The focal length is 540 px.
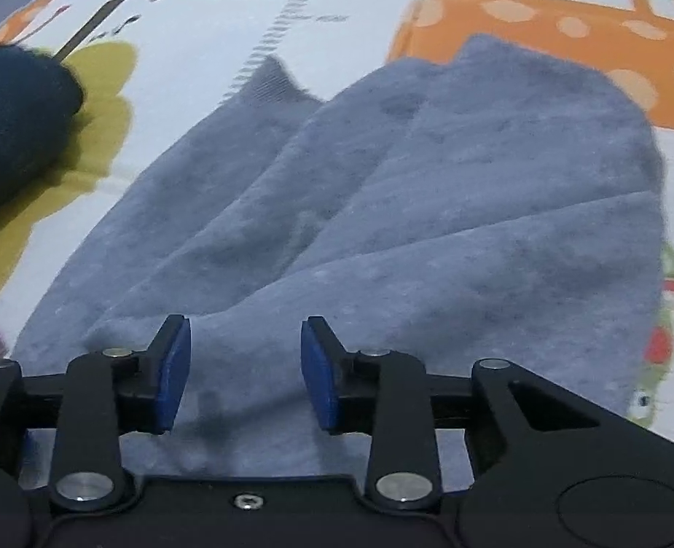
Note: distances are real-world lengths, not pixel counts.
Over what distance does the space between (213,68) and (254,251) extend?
0.26 metres

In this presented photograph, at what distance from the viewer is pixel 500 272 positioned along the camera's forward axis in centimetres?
21.0

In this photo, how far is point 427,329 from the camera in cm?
20.1

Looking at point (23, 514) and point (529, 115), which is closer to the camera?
point (23, 514)

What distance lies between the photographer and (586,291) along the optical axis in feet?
0.71

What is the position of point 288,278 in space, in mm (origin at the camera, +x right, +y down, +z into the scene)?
(-19, 2, 212)

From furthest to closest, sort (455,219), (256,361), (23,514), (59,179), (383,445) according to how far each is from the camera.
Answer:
1. (59,179)
2. (455,219)
3. (256,361)
4. (383,445)
5. (23,514)

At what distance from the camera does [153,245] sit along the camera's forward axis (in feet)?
0.85

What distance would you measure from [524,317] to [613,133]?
11.3cm

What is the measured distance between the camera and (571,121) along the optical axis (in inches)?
9.69

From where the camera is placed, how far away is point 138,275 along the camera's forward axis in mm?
246

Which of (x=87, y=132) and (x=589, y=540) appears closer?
(x=589, y=540)

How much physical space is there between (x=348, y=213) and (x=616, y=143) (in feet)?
0.47

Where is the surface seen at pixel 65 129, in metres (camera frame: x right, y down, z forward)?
(-0.199, -0.104, 0.354)

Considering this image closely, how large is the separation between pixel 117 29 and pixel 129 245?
0.37m

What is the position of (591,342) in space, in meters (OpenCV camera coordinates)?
(0.107, 0.031, 0.211)

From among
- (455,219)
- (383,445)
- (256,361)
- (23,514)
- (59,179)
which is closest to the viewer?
(23,514)

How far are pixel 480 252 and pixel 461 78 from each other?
0.333ft

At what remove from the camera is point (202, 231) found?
0.820ft

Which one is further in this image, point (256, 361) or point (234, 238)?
point (234, 238)

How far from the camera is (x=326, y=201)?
261 millimetres

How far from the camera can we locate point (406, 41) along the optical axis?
0.42 m

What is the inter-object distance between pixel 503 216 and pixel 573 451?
0.553 feet
